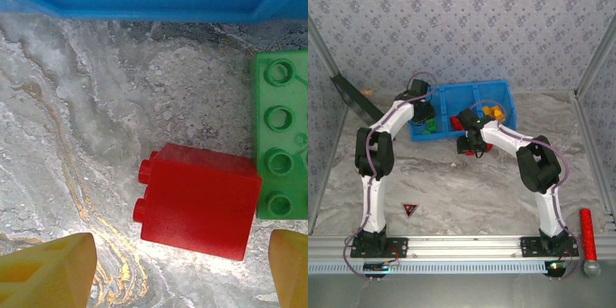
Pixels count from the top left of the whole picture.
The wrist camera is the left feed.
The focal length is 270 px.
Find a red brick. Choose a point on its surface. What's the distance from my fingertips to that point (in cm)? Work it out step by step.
Where the fingertips would meet: at (183, 244), depth ≈ 9.3 cm
Red brick: at (196, 200), depth ≈ 9.4 cm
Forward = object depth - fingertip depth = 9.4 - 9.3 = 0.1 cm
Right of the fingertips ≈ 0.5 cm
Down from the fingertips ≈ -1.5 cm
Straight-line distance = √(forward² + right² + down²) = √(0.1² + 0.5² + (-1.5)²) = 1.6 cm
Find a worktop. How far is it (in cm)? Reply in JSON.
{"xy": [49, 115], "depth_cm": 12.8}
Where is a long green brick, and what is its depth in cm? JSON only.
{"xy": [301, 132], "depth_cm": 9.7}
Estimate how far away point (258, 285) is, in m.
0.13
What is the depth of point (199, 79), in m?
0.12
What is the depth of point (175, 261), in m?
0.13
